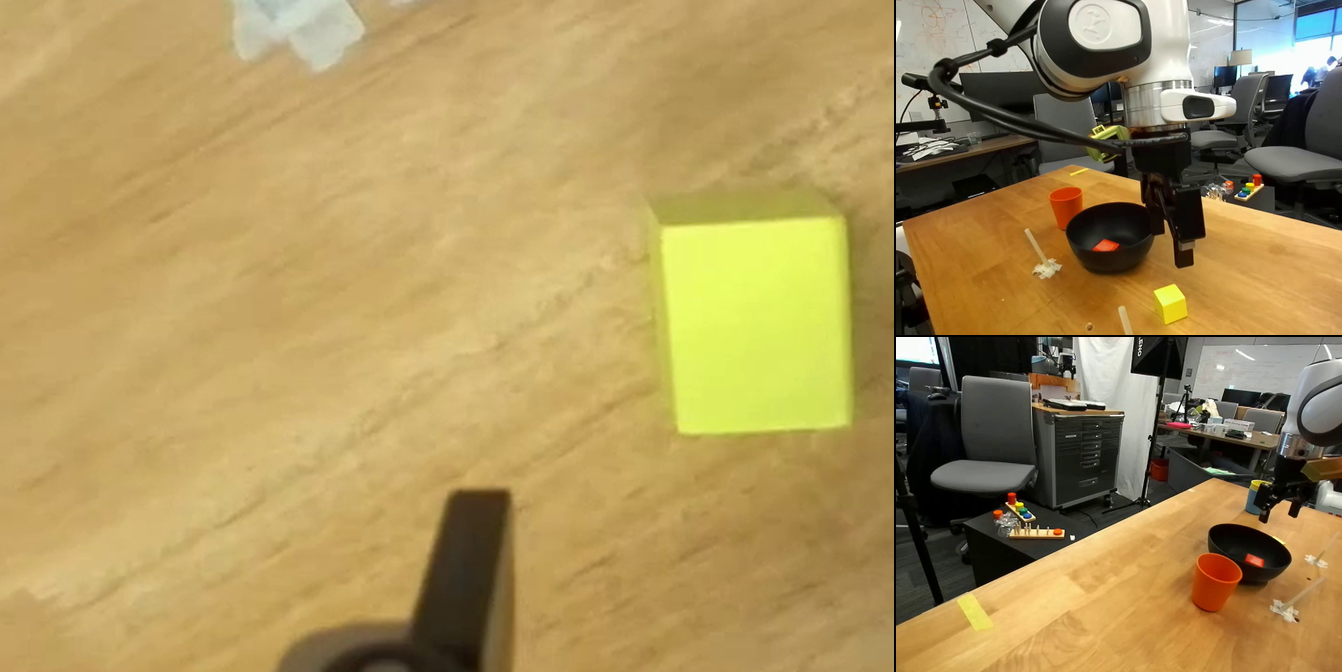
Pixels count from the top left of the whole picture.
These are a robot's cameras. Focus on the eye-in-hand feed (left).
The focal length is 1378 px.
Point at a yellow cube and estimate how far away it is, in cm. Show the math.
Pixel: (755, 320)
Edge pixels: (663, 315), (851, 306)
Apparent size = √((851 − 663)² + (315 − 306)²) = 188 px
Physical size ≈ 2.9 cm
Distance from the camera = focal length × physical size ÷ apparent size = 1378 × 2.9 ÷ 188 = 21.3 cm
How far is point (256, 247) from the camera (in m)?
0.25
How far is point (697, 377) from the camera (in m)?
0.22
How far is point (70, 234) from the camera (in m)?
0.25
